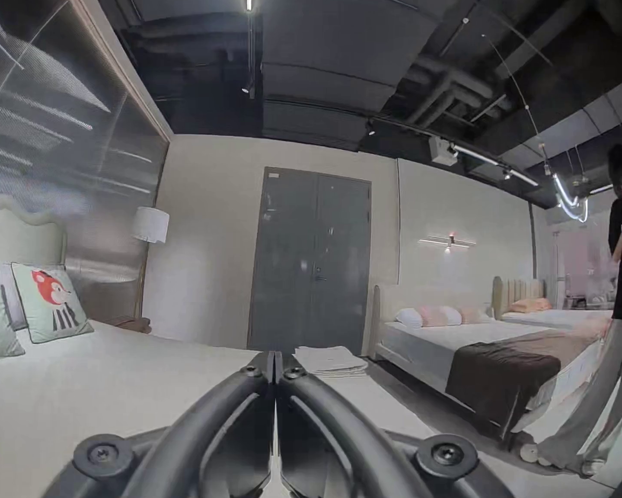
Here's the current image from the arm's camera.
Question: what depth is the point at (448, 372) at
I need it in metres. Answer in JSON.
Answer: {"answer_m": 1.516}

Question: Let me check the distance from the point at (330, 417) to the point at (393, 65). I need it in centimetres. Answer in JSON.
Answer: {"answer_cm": 247.0}

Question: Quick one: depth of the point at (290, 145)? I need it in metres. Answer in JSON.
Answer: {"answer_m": 3.136}

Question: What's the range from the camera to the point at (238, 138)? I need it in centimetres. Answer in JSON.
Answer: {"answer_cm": 302.3}

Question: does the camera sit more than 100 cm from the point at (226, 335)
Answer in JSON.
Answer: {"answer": true}

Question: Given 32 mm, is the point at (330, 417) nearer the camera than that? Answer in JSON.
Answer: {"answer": false}

